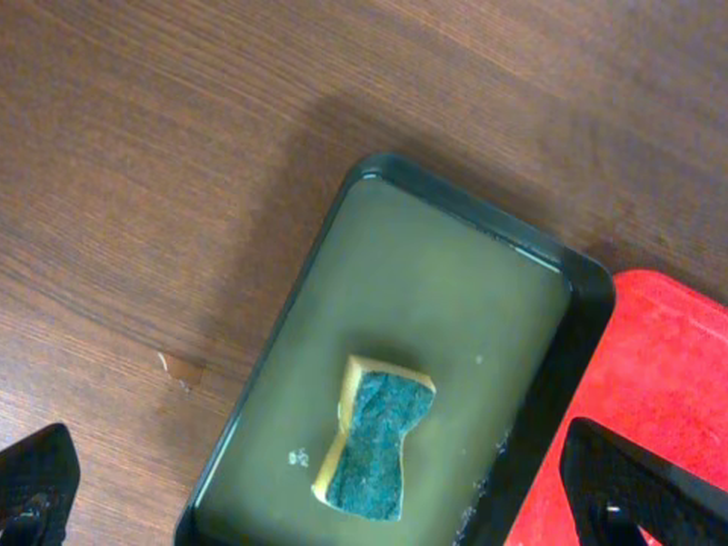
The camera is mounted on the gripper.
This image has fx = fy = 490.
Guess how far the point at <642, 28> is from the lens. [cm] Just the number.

36.7

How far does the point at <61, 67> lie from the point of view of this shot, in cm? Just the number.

28.9

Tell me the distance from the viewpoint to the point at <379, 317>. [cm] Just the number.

32.8

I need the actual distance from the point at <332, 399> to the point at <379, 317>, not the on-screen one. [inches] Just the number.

2.4

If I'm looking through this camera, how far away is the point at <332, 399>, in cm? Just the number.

32.3

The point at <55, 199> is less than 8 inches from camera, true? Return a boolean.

false

